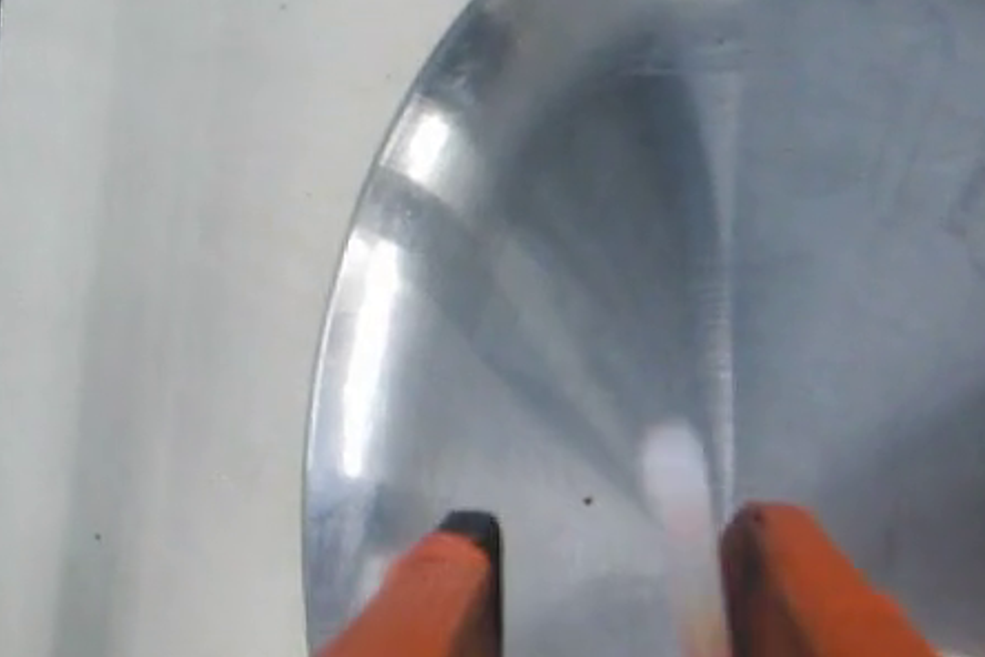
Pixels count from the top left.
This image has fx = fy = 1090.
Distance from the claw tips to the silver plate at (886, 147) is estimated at 0.087 meters.
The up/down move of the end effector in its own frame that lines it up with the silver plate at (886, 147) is 0.034 meters up.
